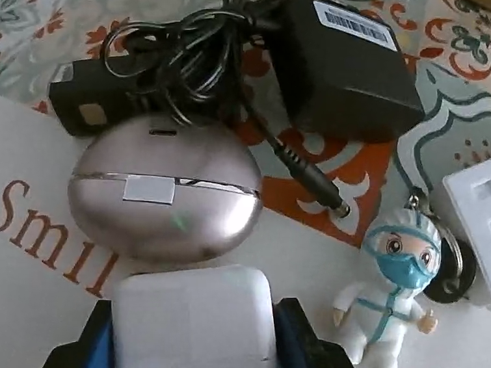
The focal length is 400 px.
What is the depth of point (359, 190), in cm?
14.0
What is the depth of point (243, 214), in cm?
11.8
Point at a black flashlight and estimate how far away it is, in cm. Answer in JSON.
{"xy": [93, 101], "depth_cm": 14.2}
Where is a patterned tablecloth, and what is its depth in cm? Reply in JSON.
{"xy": [34, 20], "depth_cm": 19.9}
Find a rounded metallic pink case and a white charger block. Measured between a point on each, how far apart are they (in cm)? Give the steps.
Rounded metallic pink case: pixel (166, 202), depth ≈ 11.5 cm
White charger block: pixel (194, 345), depth ≈ 9.8 cm
Gap in the image plane ≈ 3.7 cm
Depth gap = 11.5 - 9.8 = 1.7 cm
Straight-line distance = sqrt(gap in the image plane^2 + depth gap^2) = sqrt(3.7^2 + 1.7^2) = 4.1 cm
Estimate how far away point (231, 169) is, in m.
0.121
